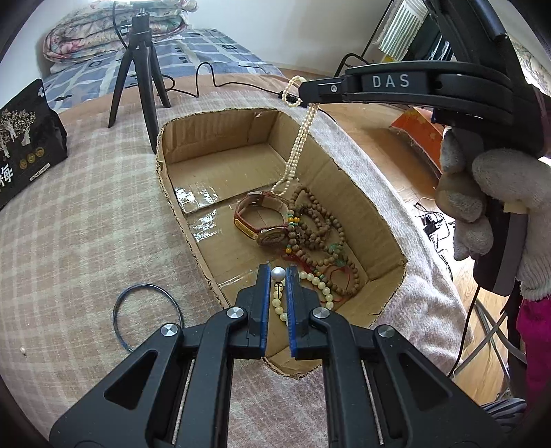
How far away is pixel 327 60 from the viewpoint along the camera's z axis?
1.614 metres

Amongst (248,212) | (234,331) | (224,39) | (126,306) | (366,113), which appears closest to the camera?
(234,331)

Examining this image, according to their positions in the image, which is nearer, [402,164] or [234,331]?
[234,331]

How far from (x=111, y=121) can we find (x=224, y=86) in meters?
0.254

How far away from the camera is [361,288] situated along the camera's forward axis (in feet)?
0.726

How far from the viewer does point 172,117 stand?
301mm

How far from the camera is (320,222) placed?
24.8cm

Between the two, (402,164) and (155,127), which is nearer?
(155,127)

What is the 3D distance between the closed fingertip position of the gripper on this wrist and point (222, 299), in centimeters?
3.8

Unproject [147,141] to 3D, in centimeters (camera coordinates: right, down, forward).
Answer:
(-19.1, -11.3, 26.0)

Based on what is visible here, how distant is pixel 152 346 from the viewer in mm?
55

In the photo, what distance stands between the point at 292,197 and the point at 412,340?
24.2 centimetres

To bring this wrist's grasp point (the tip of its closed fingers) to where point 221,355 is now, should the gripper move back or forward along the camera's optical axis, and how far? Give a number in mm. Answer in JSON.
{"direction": "back", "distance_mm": 75}

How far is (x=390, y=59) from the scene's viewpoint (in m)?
1.384

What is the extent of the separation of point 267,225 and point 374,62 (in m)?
2.208

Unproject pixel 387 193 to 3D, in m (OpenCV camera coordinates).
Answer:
(0.198, -0.042, 0.339)

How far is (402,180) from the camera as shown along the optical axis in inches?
41.55

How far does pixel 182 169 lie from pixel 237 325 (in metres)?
0.215

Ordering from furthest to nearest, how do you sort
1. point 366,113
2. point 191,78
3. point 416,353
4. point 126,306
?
point 366,113, point 191,78, point 126,306, point 416,353

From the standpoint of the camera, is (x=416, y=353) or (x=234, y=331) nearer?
(x=416, y=353)

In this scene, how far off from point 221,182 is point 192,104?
8.35 inches

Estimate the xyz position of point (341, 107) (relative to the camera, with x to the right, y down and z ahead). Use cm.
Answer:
(48.2, -81.4, 136.5)

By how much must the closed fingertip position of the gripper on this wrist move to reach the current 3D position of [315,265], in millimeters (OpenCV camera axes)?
(40, 14, 77)

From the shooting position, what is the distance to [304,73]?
1627 mm

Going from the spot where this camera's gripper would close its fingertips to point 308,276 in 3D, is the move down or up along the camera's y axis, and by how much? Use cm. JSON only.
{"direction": "down", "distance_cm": 2.4}

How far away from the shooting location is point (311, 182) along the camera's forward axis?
26.9 cm

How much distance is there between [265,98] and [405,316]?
1.542ft
